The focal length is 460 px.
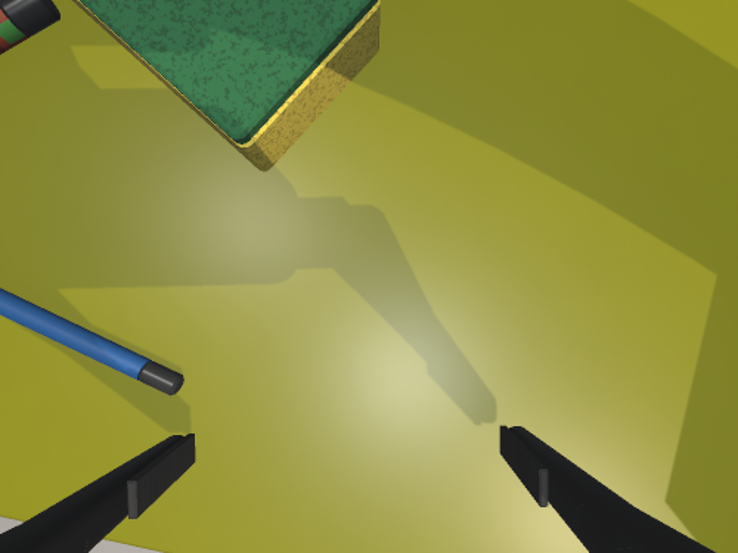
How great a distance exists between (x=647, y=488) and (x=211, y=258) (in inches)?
6.99

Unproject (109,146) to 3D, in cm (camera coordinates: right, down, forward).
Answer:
(-9.1, -4.5, 17.0)

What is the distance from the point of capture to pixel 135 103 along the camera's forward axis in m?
0.171

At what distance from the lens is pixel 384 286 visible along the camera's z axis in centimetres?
16.6

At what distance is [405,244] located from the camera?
0.167m

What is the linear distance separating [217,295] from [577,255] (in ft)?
0.427

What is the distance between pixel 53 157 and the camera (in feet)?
0.557

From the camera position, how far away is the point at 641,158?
0.168 metres

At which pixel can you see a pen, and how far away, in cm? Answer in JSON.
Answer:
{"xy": [46, 323], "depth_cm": 15.9}

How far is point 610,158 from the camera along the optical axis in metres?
0.168

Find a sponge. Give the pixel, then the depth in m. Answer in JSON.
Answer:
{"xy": [233, 28], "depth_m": 0.136}

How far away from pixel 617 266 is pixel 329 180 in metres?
0.109

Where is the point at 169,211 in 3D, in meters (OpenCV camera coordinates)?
(-0.071, -0.023, 0.168)

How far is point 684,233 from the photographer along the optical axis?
0.545ft

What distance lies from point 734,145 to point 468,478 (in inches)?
6.12

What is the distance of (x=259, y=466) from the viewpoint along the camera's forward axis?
0.163m
